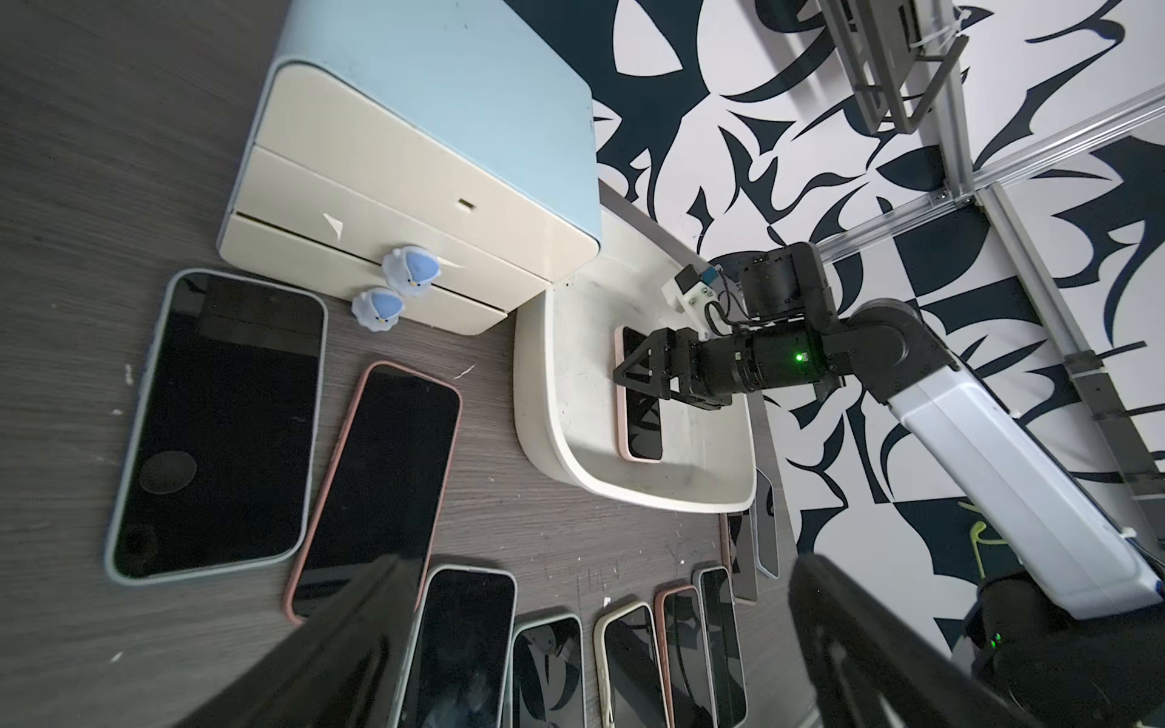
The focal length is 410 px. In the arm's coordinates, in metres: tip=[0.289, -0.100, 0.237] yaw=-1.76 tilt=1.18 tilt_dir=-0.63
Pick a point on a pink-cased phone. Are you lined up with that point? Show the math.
Pink-cased phone: at (325, 486)
Spot straight below the gripper: (311, 591)
Error right in the picture ≈ -0.009 m (as if seen from straight overhead; perspective puts the point's pixel right of the landing spot)
Error up in the picture ≈ 0.052 m
Picture right, in the arm's axes = (cos(yaw), sin(yaw)) = (cos(-1.76), sin(-1.76)) = (-0.188, -0.982)
Picture up, in the arm's axes = (-sin(yaw), cos(yaw)) = (0.982, -0.188)
Move = error right × picture right + error up × picture up = -0.009 × (-0.188, -0.982) + 0.052 × (0.982, -0.188) = (0.053, -0.001) m
Goal = tip + move = (0.289, -0.100) + (0.053, -0.001) = (0.342, -0.101) m
Distance to move = √(0.053² + (-0.001)²) = 0.053 m
Lined up (within 0.02 m)? 0.053 ≥ 0.02, so no
